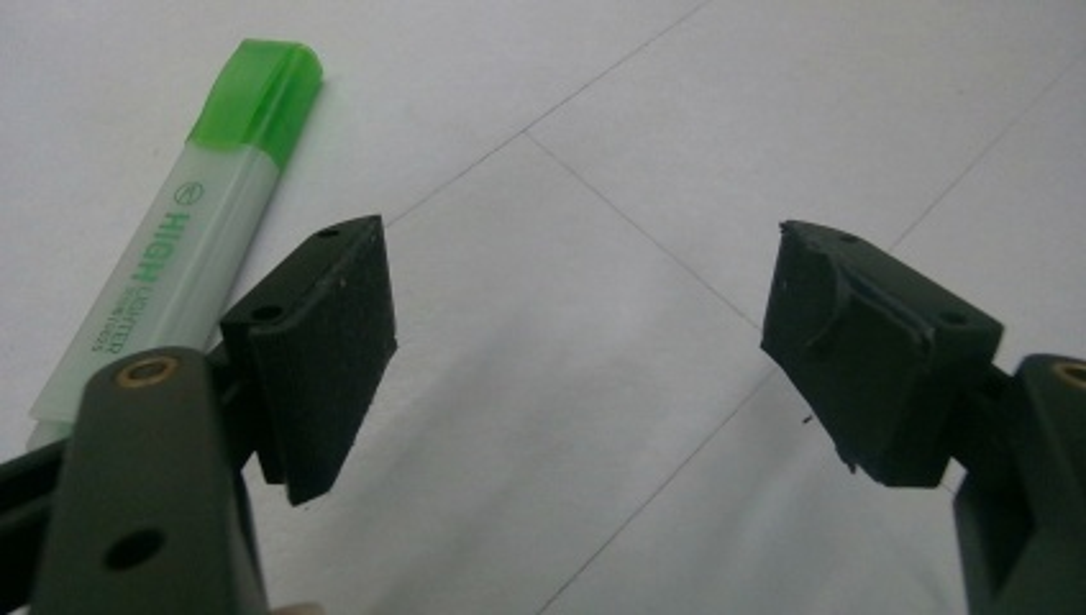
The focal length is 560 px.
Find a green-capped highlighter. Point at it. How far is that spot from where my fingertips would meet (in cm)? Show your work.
Where the fingertips would meet: pixel (567, 283), depth ≈ 10.8 cm
Green-capped highlighter: pixel (160, 301), depth ≈ 12.3 cm
Ahead = object depth - fingertip depth = 12.3 - 10.8 = 1.5 cm
Right of the fingertips ≈ -9.0 cm
Down from the fingertips ≈ 0.3 cm
Total distance = sqrt(ahead^2 + right^2 + down^2) = sqrt(1.5^2 + (-9.0)^2 + 0.3^2) = 9.1 cm
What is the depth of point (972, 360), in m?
0.063
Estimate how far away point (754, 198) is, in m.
0.146
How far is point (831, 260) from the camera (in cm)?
7.6
